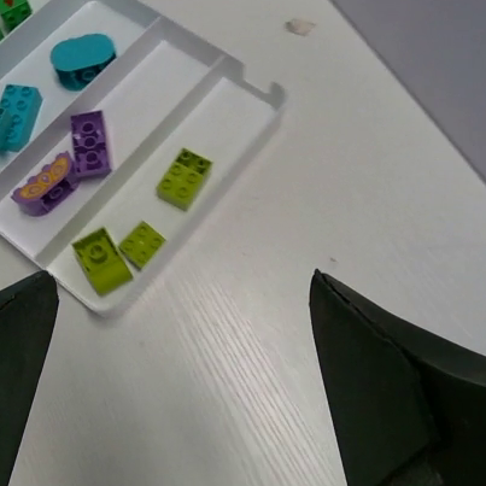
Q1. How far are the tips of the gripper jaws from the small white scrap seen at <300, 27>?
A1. approximately 444 mm

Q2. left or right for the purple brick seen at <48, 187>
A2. left

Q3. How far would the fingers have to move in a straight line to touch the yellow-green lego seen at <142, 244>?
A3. approximately 253 mm

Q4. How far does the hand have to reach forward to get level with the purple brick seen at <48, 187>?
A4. approximately 202 mm

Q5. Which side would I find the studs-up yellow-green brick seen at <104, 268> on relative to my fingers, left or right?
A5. left

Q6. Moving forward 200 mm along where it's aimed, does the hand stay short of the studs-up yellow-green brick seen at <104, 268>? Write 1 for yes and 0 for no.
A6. 0

